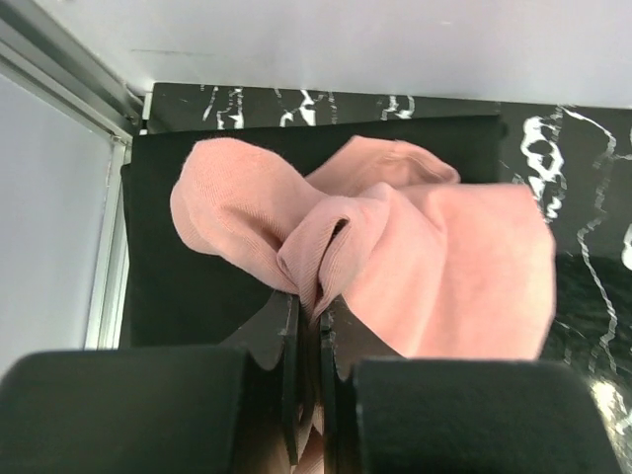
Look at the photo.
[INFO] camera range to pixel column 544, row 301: 20.0 cm
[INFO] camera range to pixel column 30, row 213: 23.2 cm
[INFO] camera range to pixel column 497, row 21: 18.3 cm
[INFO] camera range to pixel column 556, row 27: 18.4 cm
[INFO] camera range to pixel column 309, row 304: 10.7 cm
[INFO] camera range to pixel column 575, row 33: 18.7 cm
